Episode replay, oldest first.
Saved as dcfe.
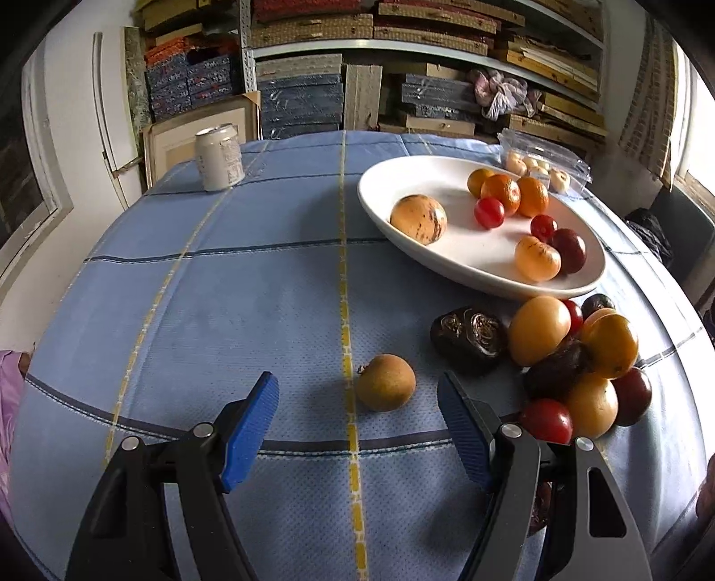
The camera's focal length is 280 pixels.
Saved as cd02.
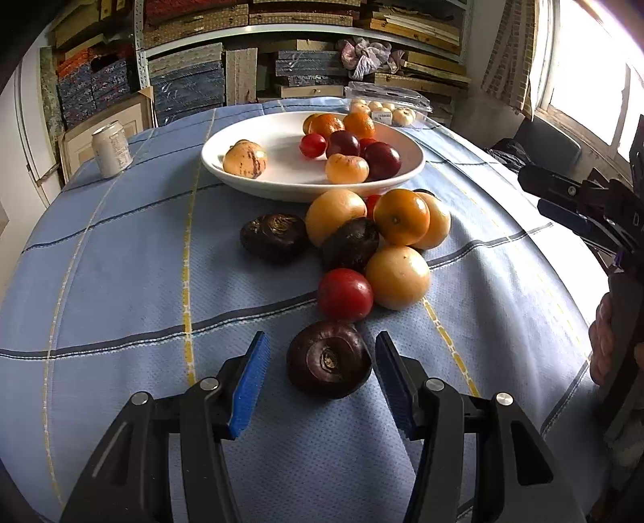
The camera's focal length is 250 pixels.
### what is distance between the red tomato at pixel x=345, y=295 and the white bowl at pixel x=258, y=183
Approximately 4.3 in.

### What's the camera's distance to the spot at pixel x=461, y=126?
Approximately 51.3 in.

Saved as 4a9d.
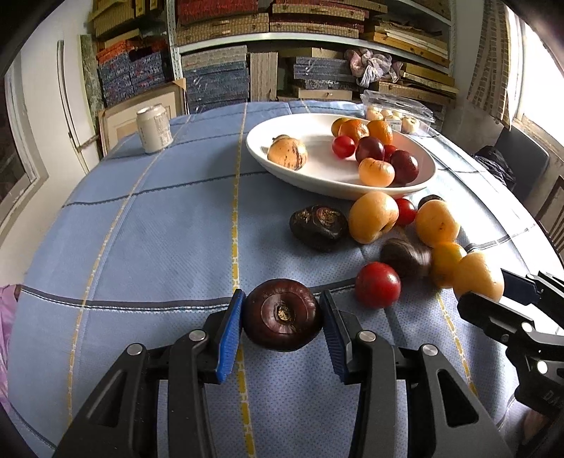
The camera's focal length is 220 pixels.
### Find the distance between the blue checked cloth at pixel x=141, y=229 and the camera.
Approximately 7.8 in.

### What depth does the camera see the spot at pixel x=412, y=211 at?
Approximately 7.1 in.

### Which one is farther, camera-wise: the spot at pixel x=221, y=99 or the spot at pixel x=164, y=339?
The spot at pixel x=221, y=99.

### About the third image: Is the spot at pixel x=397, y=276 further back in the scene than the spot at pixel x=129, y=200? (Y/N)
N.

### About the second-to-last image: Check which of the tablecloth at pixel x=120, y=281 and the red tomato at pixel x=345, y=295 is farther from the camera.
The tablecloth.

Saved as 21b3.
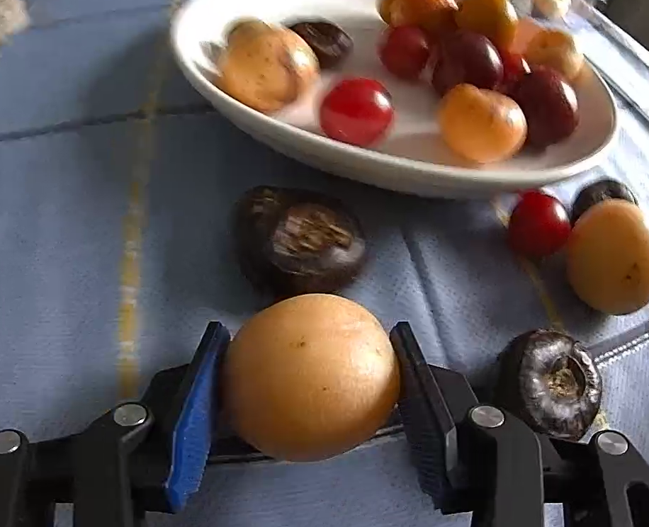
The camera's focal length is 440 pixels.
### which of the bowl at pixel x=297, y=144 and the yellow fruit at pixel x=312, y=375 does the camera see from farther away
The bowl.

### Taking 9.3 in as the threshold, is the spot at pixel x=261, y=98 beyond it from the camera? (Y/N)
N.

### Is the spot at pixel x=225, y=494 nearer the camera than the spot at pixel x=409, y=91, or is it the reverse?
The spot at pixel x=225, y=494.

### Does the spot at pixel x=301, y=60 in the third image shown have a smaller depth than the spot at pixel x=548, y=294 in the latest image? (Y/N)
N.

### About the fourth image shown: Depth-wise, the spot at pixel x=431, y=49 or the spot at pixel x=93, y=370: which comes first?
The spot at pixel x=93, y=370.

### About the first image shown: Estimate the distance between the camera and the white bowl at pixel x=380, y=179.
Approximately 10.3 in.

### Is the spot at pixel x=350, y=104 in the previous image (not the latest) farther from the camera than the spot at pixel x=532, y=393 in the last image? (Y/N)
Y.

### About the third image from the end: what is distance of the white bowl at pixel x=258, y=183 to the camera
Approximately 6.9 in.

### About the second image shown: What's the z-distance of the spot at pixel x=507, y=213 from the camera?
Approximately 9.8 in.

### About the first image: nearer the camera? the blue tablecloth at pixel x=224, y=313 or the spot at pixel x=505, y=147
The blue tablecloth at pixel x=224, y=313.

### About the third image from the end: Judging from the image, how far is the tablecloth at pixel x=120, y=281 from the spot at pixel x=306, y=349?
Approximately 6.7 in.

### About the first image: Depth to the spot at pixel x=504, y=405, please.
Approximately 5.3 in.

